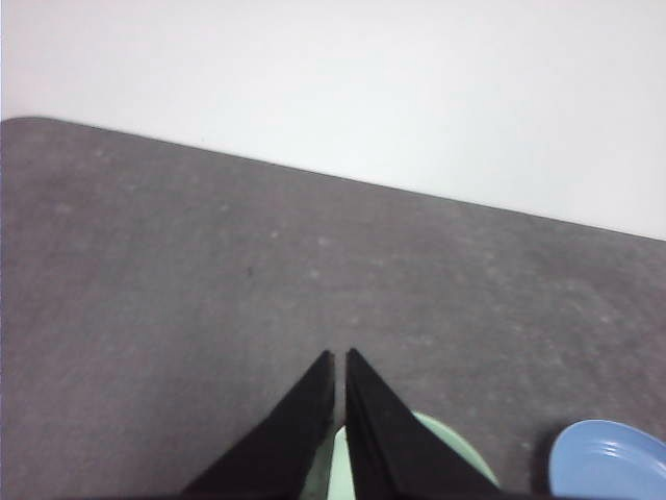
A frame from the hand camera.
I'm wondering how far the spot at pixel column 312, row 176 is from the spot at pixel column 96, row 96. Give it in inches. 13.0 inches
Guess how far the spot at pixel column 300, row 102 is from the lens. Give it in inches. 28.1 inches
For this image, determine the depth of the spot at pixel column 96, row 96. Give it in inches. 26.5 inches
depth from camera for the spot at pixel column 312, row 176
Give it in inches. 30.5 inches
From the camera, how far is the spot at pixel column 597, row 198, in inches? 35.4 inches
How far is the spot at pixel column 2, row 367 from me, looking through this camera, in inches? 14.4 inches
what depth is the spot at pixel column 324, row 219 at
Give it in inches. 26.7 inches
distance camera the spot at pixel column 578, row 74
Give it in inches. 28.9 inches
